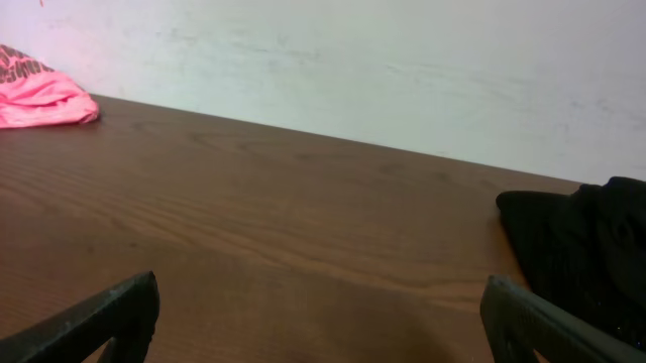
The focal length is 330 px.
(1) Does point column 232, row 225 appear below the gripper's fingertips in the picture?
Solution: no
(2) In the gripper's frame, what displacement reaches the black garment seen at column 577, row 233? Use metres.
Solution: right: 0.250 m, then down: 0.107 m, then forward: 0.196 m
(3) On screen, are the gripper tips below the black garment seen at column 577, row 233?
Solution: yes
